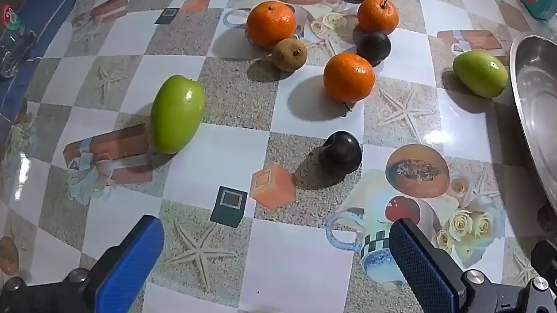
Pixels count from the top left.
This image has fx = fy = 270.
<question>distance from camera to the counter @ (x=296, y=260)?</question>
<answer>As far as I can tell, the counter @ (x=296, y=260) is 15.8 cm from the camera.</answer>
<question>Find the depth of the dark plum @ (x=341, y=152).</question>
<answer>The dark plum @ (x=341, y=152) appears at a camera distance of 16.3 cm.</answer>
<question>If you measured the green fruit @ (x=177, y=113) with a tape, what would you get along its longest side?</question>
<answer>Physically, the green fruit @ (x=177, y=113) is about 5.2 cm in length.</answer>
